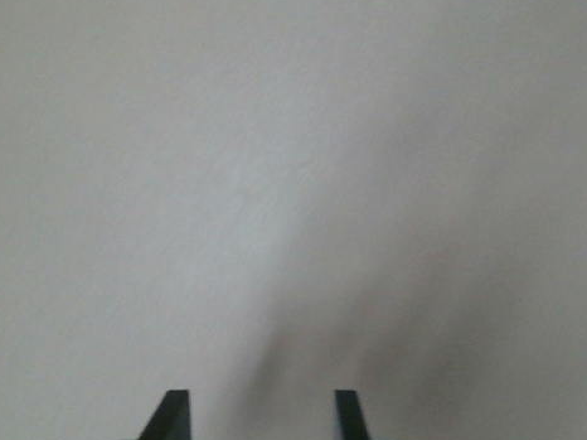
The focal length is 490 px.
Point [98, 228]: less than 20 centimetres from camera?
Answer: No
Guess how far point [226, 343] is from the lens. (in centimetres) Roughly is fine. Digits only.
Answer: 24
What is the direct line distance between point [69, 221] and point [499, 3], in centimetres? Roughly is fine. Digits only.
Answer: 23
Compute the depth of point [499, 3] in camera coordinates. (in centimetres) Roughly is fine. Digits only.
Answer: 23
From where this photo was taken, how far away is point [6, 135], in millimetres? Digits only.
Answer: 242
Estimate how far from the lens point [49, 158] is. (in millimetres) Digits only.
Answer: 241
